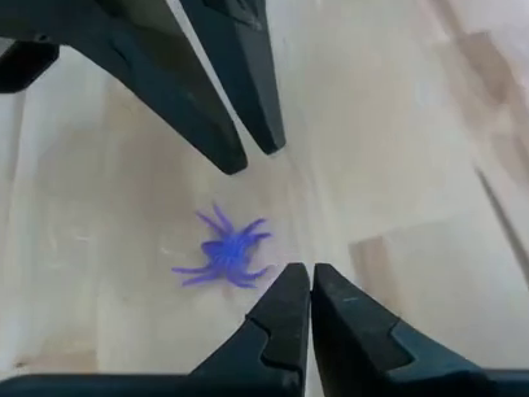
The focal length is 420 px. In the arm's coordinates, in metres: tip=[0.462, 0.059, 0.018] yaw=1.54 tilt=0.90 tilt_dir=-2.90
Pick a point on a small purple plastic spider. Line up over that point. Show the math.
Small purple plastic spider: at (228, 253)
Where the gripper would land: (330, 308)
Offset right in the picture ~ -0.033 m
Offset up in the picture ~ 0.021 m
Picture right, in the arm's axes = (cos(yaw), sin(yaw)) = (cos(1.54), sin(1.54)) = (0.031, 1.000)
Picture up, in the arm's axes = (-sin(yaw), cos(yaw)) = (-1.000, 0.031)
Move = offset right * picture right + offset up * picture up = -0.033 * (0.031, 1.000) + 0.021 * (-1.000, 0.031) = (-0.022, -0.032) m
New position = tip + move = (0.462, 0.059) + (-0.022, -0.032) = (0.440, 0.027) m
Length of the move = sqrt((-0.022)**2 + (-0.032)**2) = 0.039 m
Lined up before moving (within 0.02 m)? 0.039 >= 0.02, so no
